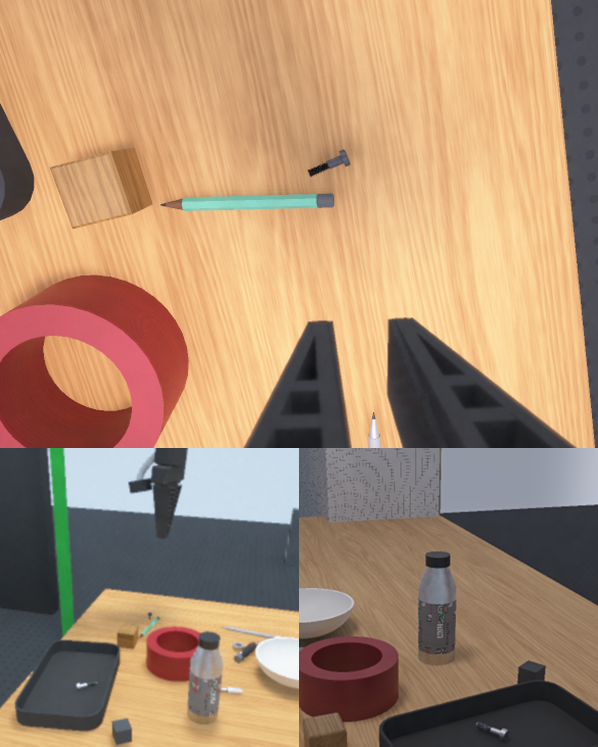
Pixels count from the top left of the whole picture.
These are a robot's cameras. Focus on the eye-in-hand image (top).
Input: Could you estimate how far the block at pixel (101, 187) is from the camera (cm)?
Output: Approximately 24.6 centimeters
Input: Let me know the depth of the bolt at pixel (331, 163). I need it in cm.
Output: Approximately 26.3 centimeters
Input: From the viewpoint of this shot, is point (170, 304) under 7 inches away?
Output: No
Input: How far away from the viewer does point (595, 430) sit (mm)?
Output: Approximately 1126 millimeters
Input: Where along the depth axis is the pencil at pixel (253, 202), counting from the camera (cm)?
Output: Approximately 27.0 centimeters
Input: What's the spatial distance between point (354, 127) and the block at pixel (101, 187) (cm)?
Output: Approximately 13.7 centimeters
